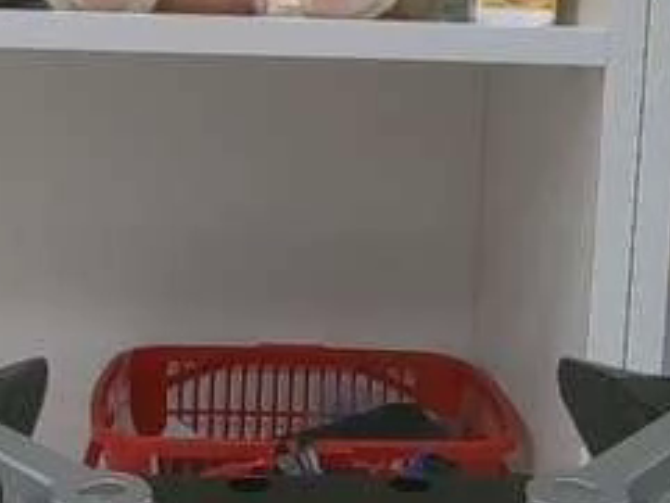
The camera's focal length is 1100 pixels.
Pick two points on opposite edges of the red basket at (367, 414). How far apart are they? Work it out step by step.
Real size: about 25.5 cm
Edge pixels: (90, 414), (518, 414)
Apparent size = 518 - 90 = 428 px
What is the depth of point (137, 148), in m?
0.761
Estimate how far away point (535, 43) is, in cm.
52.2
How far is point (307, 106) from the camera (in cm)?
76.1
